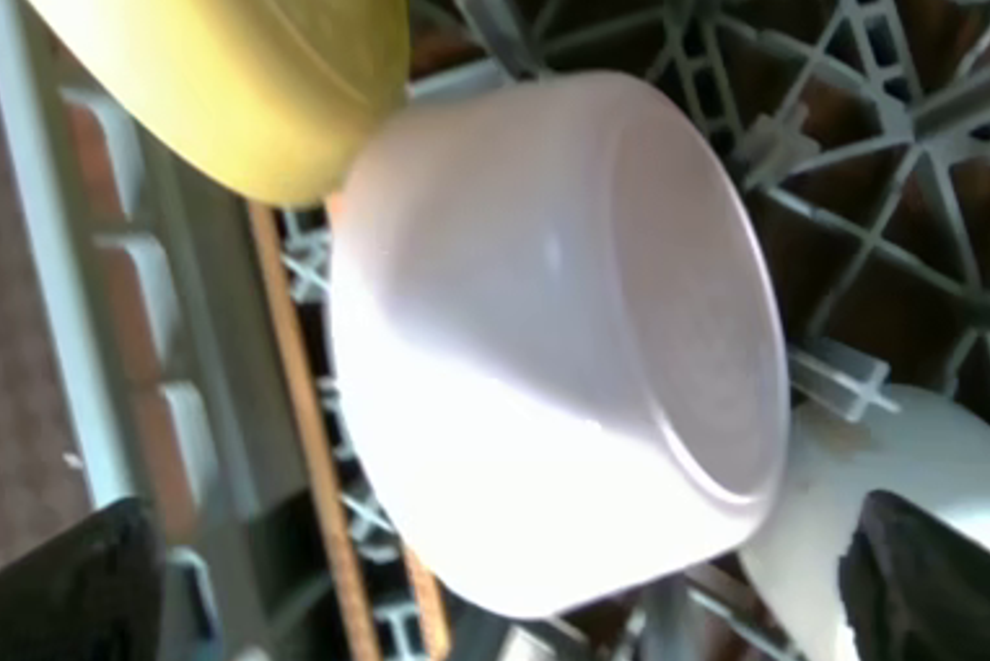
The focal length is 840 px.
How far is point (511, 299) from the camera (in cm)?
13.8
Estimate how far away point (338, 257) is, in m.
0.152
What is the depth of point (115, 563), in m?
0.082
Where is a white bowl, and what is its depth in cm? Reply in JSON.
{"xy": [558, 346], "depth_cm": 13.6}
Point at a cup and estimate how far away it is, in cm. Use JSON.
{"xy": [926, 454], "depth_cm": 16.9}
